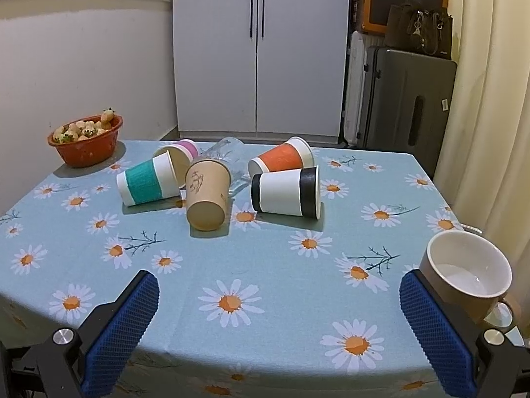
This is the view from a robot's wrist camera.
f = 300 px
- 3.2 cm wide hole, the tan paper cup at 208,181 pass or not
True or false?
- false
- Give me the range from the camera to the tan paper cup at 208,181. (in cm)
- 39.8 cm
